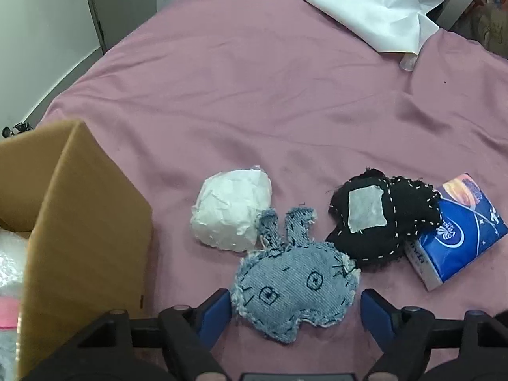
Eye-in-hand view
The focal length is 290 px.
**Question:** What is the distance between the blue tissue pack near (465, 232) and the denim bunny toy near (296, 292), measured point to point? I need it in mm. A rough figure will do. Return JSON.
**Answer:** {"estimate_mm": 105}

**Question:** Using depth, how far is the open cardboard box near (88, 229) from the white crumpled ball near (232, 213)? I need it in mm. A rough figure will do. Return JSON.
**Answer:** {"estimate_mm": 74}

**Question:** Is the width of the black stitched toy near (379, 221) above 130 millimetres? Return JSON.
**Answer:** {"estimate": false}

